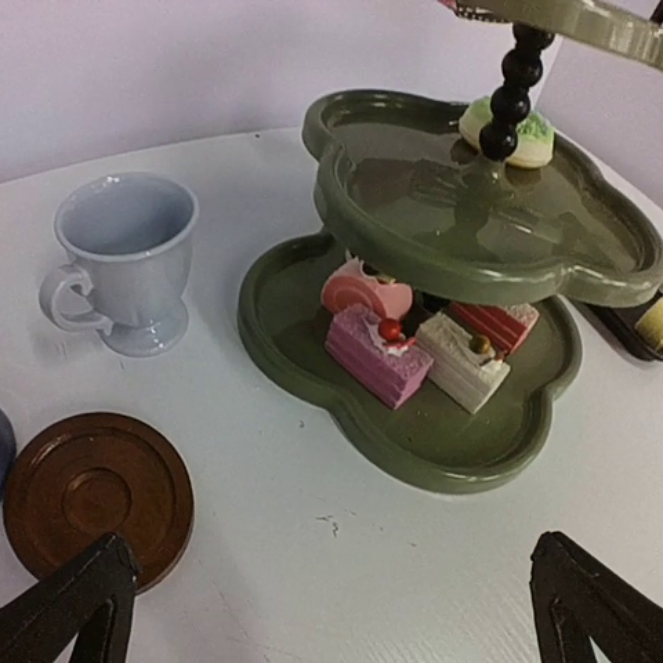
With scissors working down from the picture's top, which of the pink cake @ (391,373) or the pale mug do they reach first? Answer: The pale mug
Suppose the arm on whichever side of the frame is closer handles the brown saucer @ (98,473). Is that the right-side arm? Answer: No
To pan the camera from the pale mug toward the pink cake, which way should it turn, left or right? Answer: Right
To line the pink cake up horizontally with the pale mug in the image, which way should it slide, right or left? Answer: Left
